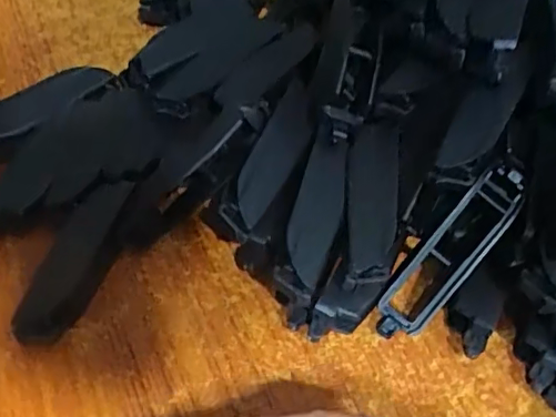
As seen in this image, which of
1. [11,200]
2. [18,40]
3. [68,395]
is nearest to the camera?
[68,395]

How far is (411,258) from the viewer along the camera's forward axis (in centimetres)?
22.3

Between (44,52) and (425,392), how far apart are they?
0.236 m

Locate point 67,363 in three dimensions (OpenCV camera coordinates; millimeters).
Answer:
(-74, 54, 220)

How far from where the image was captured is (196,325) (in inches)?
9.13

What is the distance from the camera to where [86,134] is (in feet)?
0.869

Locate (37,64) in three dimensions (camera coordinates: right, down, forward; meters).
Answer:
(-0.116, -0.069, 0.302)

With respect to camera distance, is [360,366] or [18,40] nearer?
[360,366]

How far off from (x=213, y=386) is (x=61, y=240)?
84 mm

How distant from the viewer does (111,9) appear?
33.6cm

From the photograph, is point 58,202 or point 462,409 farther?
point 58,202

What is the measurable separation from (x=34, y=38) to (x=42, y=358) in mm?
174

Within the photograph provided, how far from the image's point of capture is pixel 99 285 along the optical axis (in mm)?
239

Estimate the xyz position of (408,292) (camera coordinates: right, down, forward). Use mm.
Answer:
(50, 32, 246)

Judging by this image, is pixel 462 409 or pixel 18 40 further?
pixel 18 40

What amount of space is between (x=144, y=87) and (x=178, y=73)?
1.6 cm

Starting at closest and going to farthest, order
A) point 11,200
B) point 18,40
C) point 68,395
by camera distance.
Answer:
point 68,395 → point 11,200 → point 18,40

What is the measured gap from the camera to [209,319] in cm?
23.3

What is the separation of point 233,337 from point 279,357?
0.059 ft

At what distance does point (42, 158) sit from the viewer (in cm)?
25.9

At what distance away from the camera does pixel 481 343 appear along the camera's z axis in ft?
0.732

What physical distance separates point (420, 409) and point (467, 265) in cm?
5.2

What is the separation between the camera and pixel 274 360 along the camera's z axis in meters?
0.225
